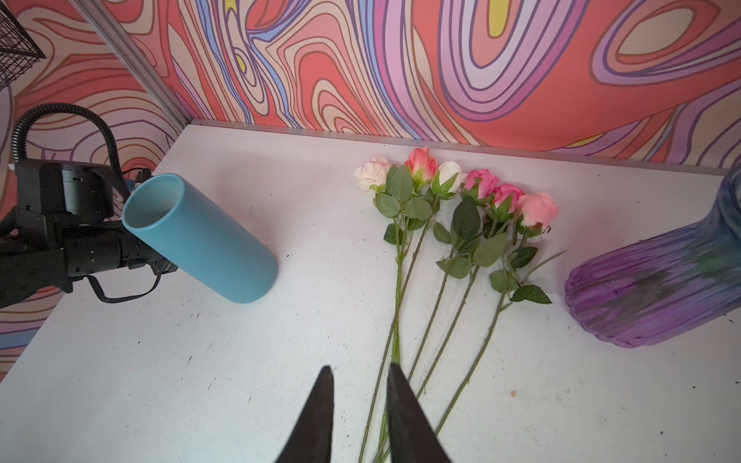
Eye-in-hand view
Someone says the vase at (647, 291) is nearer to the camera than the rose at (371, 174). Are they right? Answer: Yes.
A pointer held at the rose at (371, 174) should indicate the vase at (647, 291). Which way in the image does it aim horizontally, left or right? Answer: Right.
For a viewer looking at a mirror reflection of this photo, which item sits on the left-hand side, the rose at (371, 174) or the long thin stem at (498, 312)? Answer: The long thin stem.
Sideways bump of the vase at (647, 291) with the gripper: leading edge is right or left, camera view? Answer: Right.
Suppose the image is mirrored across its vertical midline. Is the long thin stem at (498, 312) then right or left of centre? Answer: Left.
